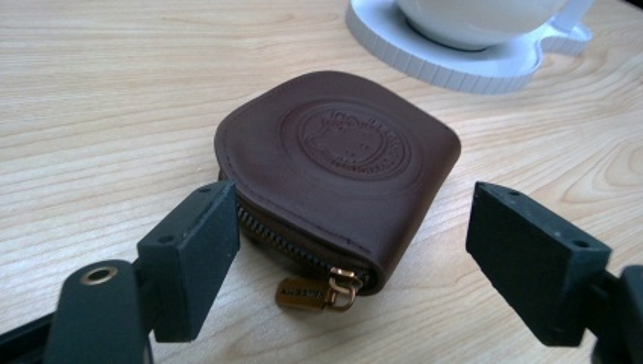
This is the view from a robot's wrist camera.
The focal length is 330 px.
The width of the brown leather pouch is 8 cm.
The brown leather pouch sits 13 cm from the camera.
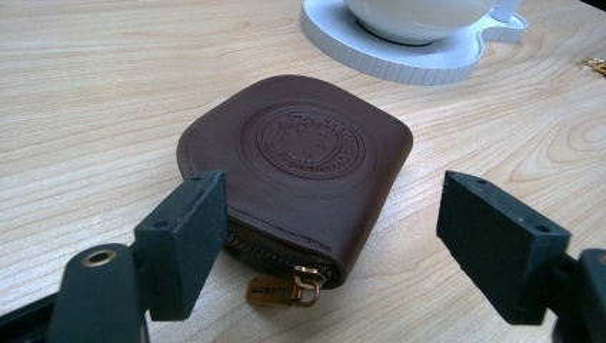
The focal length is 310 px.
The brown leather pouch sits 14 cm from the camera.
